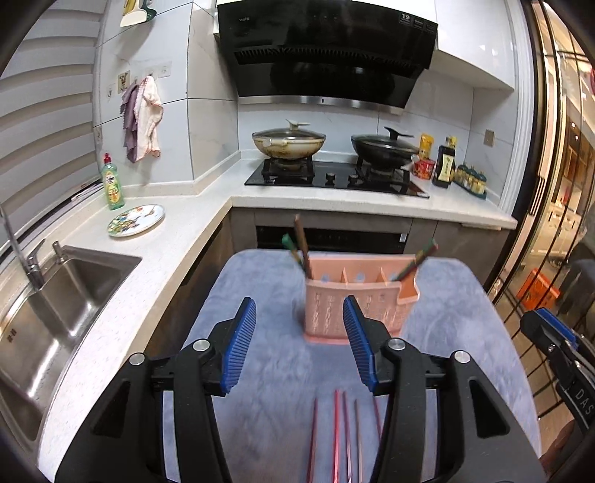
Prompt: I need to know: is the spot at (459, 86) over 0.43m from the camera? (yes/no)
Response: Yes.

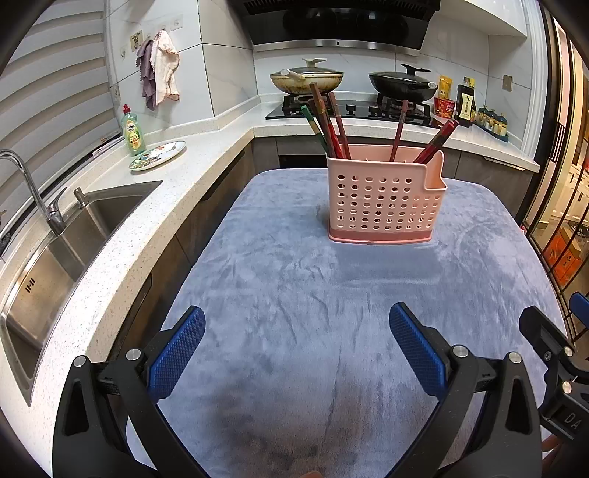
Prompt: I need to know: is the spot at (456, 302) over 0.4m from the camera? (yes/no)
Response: No.

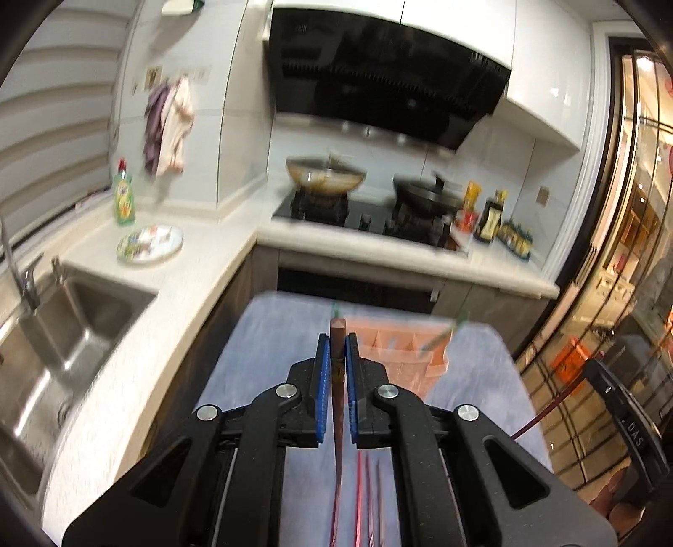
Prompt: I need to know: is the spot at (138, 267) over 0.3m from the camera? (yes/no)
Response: Yes.

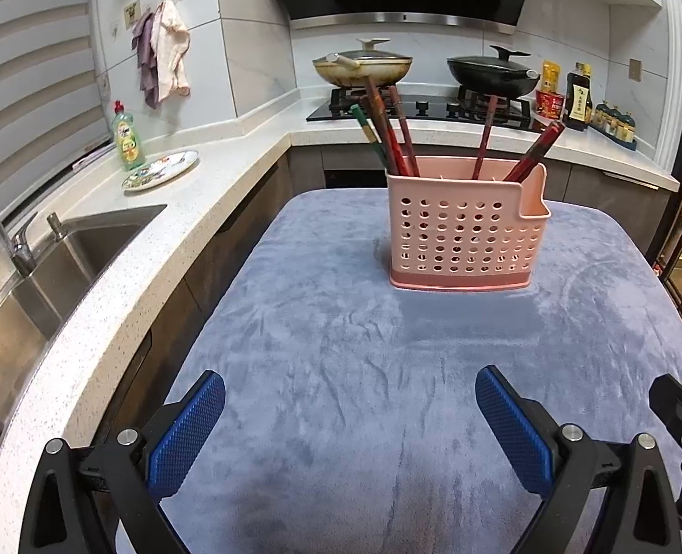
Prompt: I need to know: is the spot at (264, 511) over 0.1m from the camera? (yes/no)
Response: Yes.

